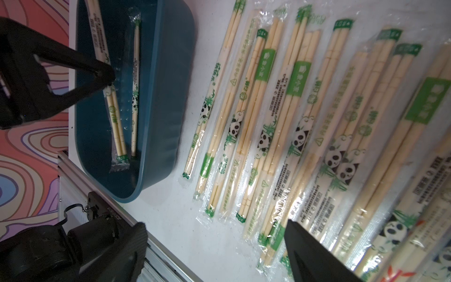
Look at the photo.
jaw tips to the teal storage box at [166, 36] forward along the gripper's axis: 11.1 centimetres.
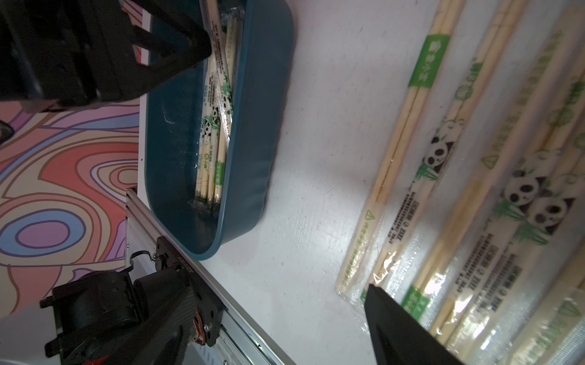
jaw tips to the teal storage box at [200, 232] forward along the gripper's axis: 11.6 centimetres.
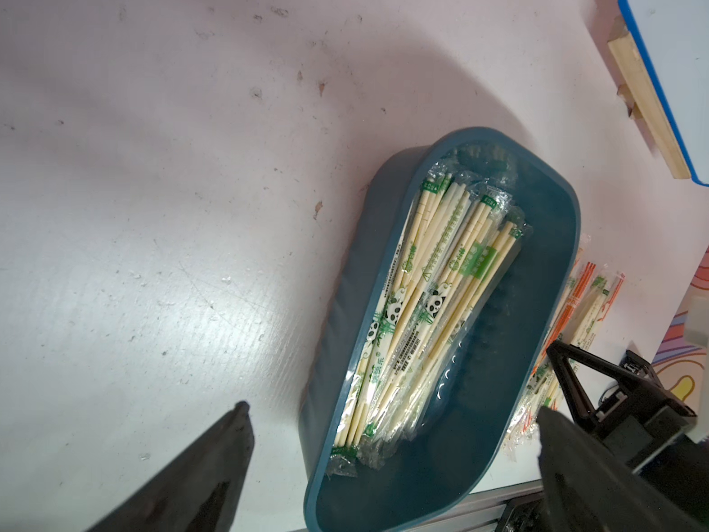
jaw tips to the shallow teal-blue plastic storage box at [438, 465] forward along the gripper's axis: 9.1 centimetres.
